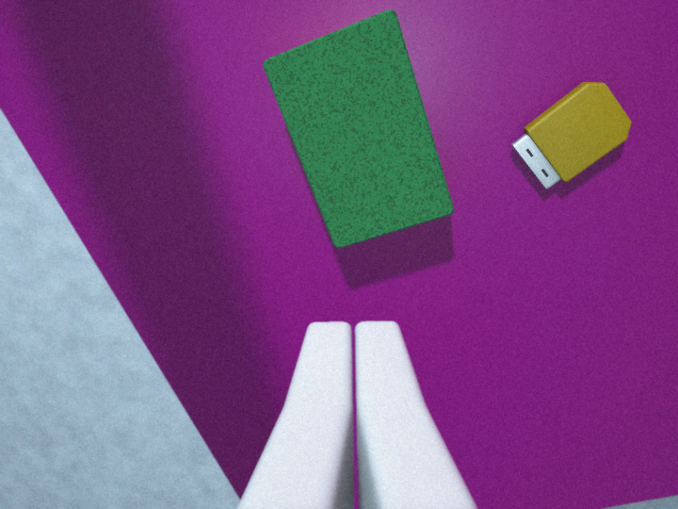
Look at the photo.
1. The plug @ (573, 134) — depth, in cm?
Somewhere near 24.3 cm.
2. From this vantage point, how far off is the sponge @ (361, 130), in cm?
About 23.5 cm from the camera.
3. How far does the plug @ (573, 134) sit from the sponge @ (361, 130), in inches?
4.1 in
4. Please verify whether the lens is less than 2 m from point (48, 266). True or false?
True.
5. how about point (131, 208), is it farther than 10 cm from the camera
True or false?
True.
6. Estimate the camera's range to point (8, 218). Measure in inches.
Roughly 51.9 in.
